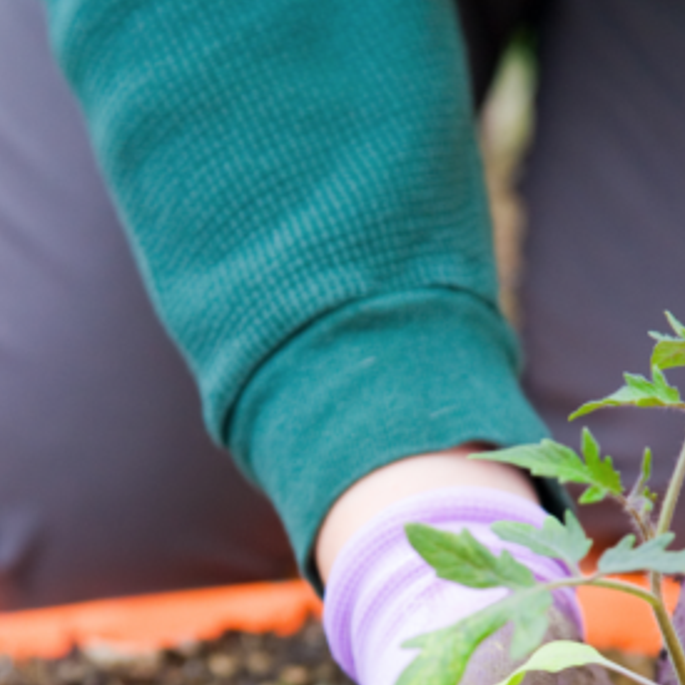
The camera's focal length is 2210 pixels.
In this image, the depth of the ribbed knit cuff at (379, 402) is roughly 54.6 centimetres.
